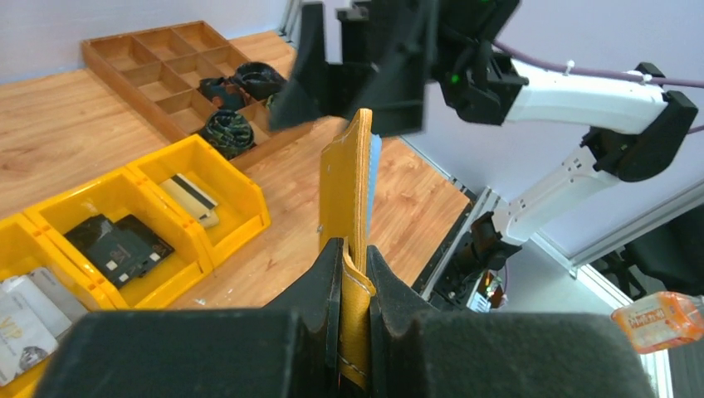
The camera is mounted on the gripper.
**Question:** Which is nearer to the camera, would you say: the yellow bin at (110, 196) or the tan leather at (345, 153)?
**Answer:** The tan leather.

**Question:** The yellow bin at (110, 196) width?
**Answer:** About 12.0 centimeters.

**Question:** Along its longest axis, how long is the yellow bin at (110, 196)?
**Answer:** About 18.3 centimeters.

